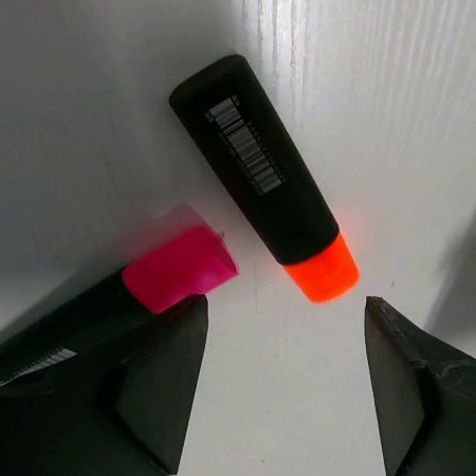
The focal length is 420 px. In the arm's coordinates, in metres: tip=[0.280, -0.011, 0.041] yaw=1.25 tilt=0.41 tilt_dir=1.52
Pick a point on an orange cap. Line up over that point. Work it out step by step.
Orange cap: at (329, 274)
Spot straight below the gripper: (257, 251)
Offset right in the picture ~ 0.024 m
Offset up in the picture ~ -0.007 m
Picture right, in the arm's axes = (cos(yaw), sin(yaw)) = (cos(1.25), sin(1.25)) = (0.315, 0.949)
Picture up, in the arm's axes = (-sin(yaw), cos(yaw)) = (-0.949, 0.315)
Move = offset right * picture right + offset up * picture up = 0.024 * (0.315, 0.949) + (-0.007) * (-0.949, 0.315) = (0.014, 0.021) m
Goal = tip + move = (0.280, -0.011) + (0.014, 0.021) = (0.294, 0.010) m
Length of the move = sqrt(0.014**2 + 0.021**2) = 0.025 m
Lined up to begin with (within 0.02 m)? 0.025 >= 0.02, so no
